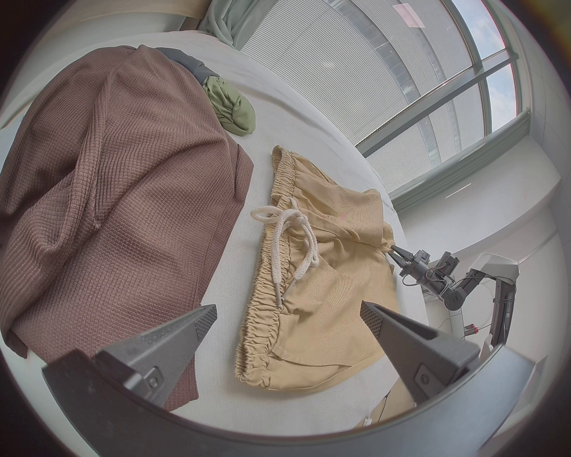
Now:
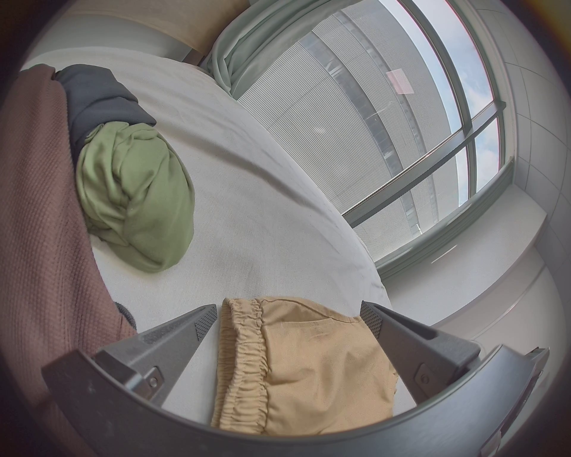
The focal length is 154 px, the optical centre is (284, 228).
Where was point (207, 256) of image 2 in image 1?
[262, 135]
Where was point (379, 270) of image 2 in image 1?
[393, 200]
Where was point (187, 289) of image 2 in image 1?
[257, 144]
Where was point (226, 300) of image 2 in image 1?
[275, 148]
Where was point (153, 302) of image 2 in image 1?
[245, 145]
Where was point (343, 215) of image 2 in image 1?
[357, 146]
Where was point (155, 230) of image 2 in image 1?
[245, 116]
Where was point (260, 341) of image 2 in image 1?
[292, 161]
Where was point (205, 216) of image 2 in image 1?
[256, 121]
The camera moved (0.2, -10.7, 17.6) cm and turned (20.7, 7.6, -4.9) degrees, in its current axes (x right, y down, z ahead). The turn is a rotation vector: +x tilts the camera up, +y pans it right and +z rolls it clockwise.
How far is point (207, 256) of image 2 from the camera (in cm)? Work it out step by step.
Match in image 1: (262, 135)
Lens distortion: too large to triangulate
Depth ≈ 13.5 cm
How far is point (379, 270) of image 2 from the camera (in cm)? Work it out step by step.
Match in image 1: (393, 200)
Lens distortion: too large to triangulate
Depth ≈ 160.4 cm
